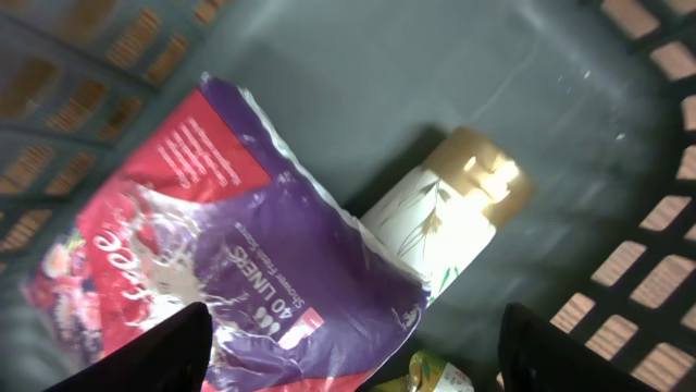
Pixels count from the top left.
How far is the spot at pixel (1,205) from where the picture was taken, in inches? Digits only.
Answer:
5.9
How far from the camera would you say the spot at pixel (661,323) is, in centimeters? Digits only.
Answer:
14.2
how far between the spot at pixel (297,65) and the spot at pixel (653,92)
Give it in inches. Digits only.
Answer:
7.5
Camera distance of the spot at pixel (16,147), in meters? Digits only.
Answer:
0.136
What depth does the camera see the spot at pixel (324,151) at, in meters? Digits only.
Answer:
0.198
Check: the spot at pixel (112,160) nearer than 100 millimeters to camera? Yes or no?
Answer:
No
